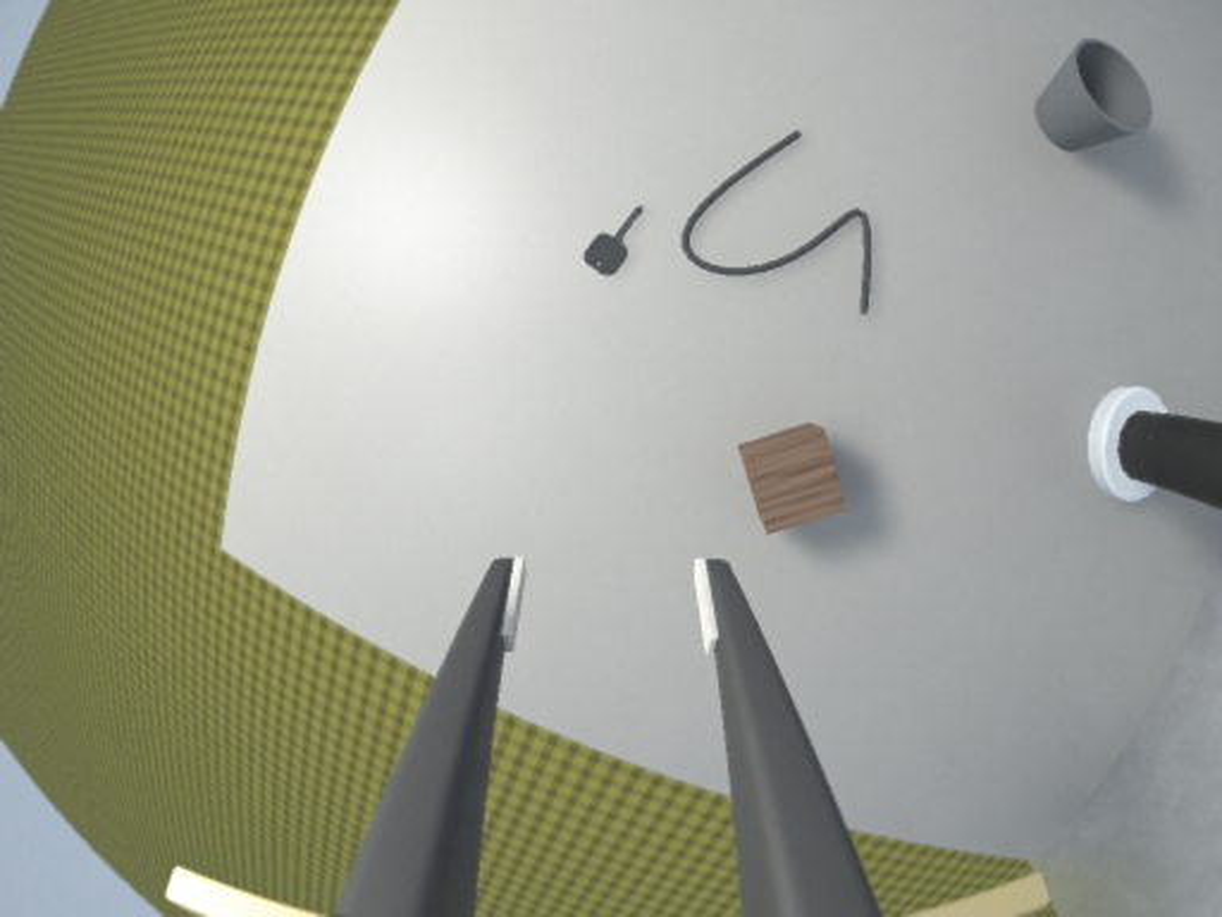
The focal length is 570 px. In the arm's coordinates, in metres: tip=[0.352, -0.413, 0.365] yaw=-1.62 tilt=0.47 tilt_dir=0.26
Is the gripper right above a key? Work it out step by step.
Key: pixel (609, 249)
Spot straight below the gripper: (670, 442)
Gap right in the picture ≈ -0.042 m
Gap up in the picture ≈ 0.132 m
Picture right, in the arm's axes = (cos(yaw), sin(yaw)) = (cos(-1.62), sin(-1.62)) = (-0.049, -0.999)
Picture up, in the arm's axes = (-sin(yaw), cos(yaw)) = (0.999, -0.049)
Move = gap right * picture right + gap up * picture up = -0.042 * (-0.049, -0.999) + 0.132 * (0.999, -0.049) = (0.134, 0.035) m
Target = tip + move = (0.352, -0.413) + (0.134, 0.035) = (0.486, -0.378) m
Length of the move = sqrt(0.134^2 + 0.035^2) = 0.138 m
Lined up (within 0.02 m)? 0.138 >= 0.02, so no
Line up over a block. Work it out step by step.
Block: pixel (793, 476)
Spot straight below the gripper: (670, 442)
Gap right in the picture ≈ 0.076 m
Gap up in the picture ≈ -0.013 m
Picture right, in the arm's axes = (cos(yaw), sin(yaw)) = (cos(-1.62), sin(-1.62)) = (-0.049, -0.999)
Picture up, in the arm's axes = (-sin(yaw), cos(yaw)) = (0.999, -0.049)
Move = gap right * picture right + gap up * picture up = 0.076 * (-0.049, -0.999) + (-0.013) * (0.999, -0.049) = (-0.017, -0.075) m
Target = tip + move = (0.352, -0.413) + (-0.017, -0.075) = (0.335, -0.488) m
Length of the move = sqrt((-0.017)^2 + (-0.075)^2) = 0.077 m
Already lined up (within 0.02 m)? 0.077 >= 0.02, so no
